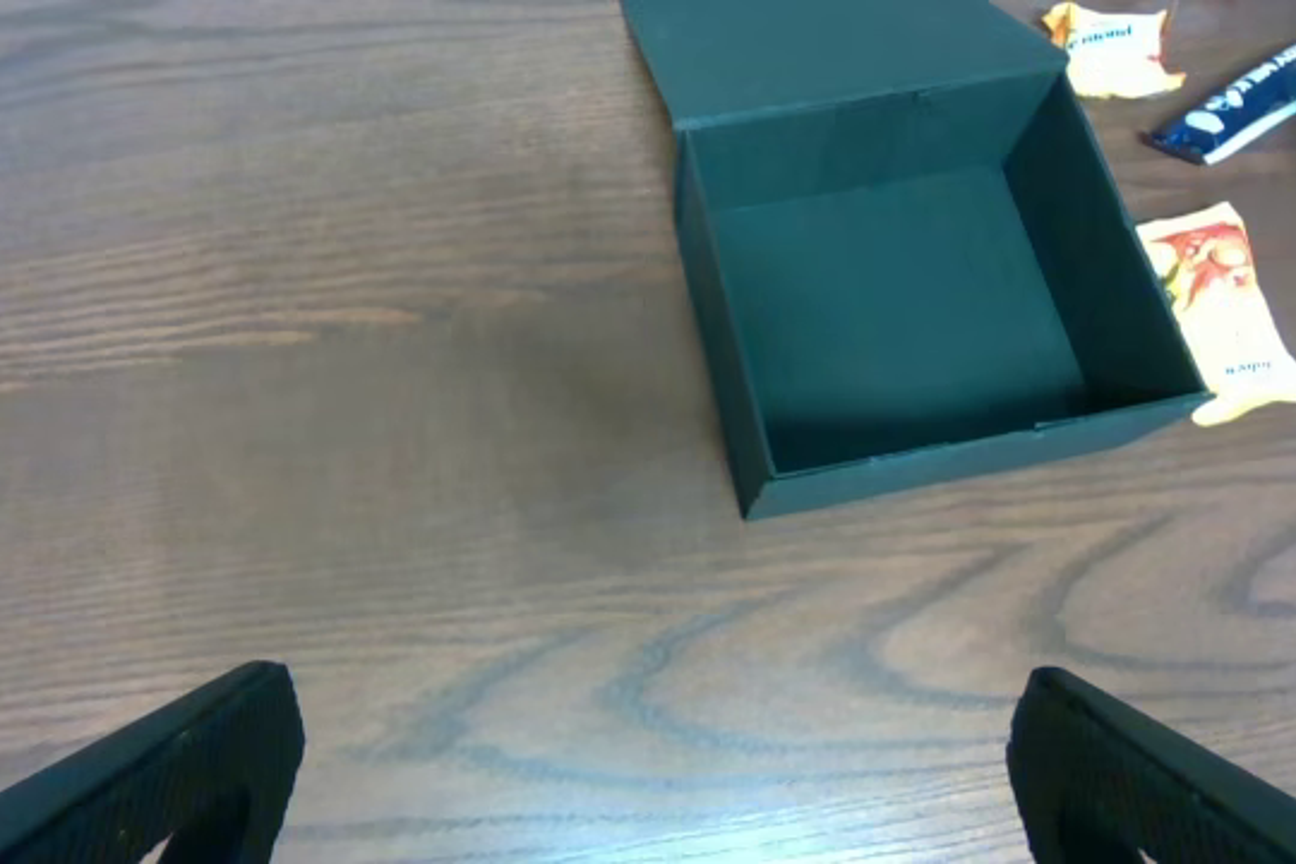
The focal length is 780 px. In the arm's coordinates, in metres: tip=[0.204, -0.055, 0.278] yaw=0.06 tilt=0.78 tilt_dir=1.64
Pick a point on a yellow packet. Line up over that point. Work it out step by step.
Yellow packet: pixel (1254, 373)
Spot straight below the gripper: (648, 700)
Offset right in the image ~ 0.302 m
Offset up in the image ~ 0.157 m
Image right, in the arm's axes = (cos(yaw), sin(yaw)) = (cos(0.06), sin(0.06)) = (0.998, 0.060)
Image up, in the arm's axes = (-sin(yaw), cos(yaw)) = (-0.060, 0.998)
Move = offset right * image right + offset up * image up = 0.302 * (0.998, 0.060) + 0.157 * (-0.060, 0.998) = (0.292, 0.175) m
Target = tip + move = (0.204, -0.055) + (0.292, 0.175) = (0.496, 0.120) m
Distance to move = sqrt(0.292**2 + 0.175**2) = 0.340 m
Already lined up (within 0.02 m)? 0.340 >= 0.02, so no
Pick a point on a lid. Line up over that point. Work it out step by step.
Lid: pixel (747, 56)
Spot straight below the gripper: (648, 700)
Offset right in the image ~ 0.048 m
Offset up in the image ~ 0.323 m
Image right, in the arm's axes = (cos(yaw), sin(yaw)) = (cos(0.06), sin(0.06)) = (0.998, 0.060)
Image up, in the arm's axes = (-sin(yaw), cos(yaw)) = (-0.060, 0.998)
Move = offset right * image right + offset up * image up = 0.048 * (0.998, 0.060) + 0.323 * (-0.060, 0.998) = (0.029, 0.325) m
Target = tip + move = (0.204, -0.055) + (0.029, 0.325) = (0.233, 0.270) m
Distance to move = sqrt(0.029**2 + 0.325**2) = 0.326 m
Already lined up (within 0.02 m)? 0.326 >= 0.02, so no
